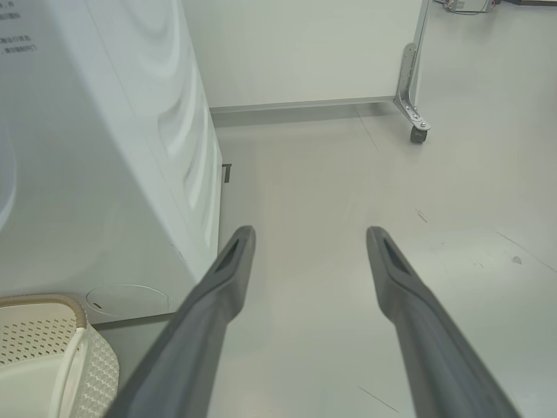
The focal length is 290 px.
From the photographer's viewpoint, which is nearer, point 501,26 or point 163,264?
point 163,264

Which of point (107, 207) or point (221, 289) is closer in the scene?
point (221, 289)

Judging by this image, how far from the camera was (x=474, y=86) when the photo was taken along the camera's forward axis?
1021 millimetres

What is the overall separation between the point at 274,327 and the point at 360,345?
135mm

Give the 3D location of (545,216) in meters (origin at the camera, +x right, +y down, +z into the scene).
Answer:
(0.584, 0.017, 0.573)

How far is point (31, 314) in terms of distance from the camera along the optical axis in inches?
14.72

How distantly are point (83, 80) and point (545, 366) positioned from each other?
641mm

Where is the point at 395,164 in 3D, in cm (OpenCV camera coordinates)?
(30.9, -11.9, 73.4)

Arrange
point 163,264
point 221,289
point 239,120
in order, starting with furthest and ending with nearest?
point 239,120, point 163,264, point 221,289

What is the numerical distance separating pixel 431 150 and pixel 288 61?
1.525 ft

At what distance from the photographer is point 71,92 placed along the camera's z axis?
0.206 m

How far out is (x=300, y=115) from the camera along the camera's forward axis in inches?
36.69

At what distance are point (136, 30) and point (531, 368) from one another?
663 millimetres

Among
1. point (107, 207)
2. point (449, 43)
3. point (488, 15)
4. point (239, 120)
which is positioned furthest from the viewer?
point (488, 15)

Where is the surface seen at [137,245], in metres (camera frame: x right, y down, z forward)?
(-0.158, 0.041, 0.332)

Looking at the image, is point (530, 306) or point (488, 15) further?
point (488, 15)

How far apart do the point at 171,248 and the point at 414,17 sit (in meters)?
0.794

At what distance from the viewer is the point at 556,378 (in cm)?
36.4

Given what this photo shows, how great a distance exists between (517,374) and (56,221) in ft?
2.001

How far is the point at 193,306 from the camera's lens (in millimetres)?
70

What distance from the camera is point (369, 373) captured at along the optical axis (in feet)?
1.305

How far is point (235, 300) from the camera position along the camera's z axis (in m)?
0.083

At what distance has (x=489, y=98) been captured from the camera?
3.144 ft
